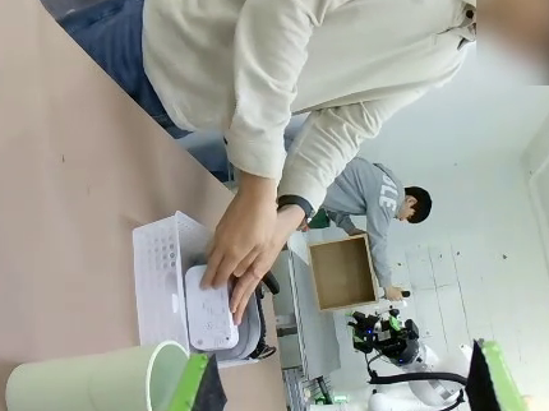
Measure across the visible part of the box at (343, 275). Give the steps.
Actual span: about 34.4 cm
Edges: (337, 242), (349, 307)
Span in the image = sqrt((349 - 337)^2 + (307 - 242)^2) = 66 px
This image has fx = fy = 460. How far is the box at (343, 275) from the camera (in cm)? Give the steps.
Depth = focal length * actual span / span in the image = 460 * 34.4 / 66 = 239.8 cm
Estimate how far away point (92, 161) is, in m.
0.528
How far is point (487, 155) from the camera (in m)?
3.584
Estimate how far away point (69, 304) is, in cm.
43.6
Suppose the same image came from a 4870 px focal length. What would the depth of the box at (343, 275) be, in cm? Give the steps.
Depth = focal length * actual span / span in the image = 4870 * 34.4 / 66 = 2538.3 cm
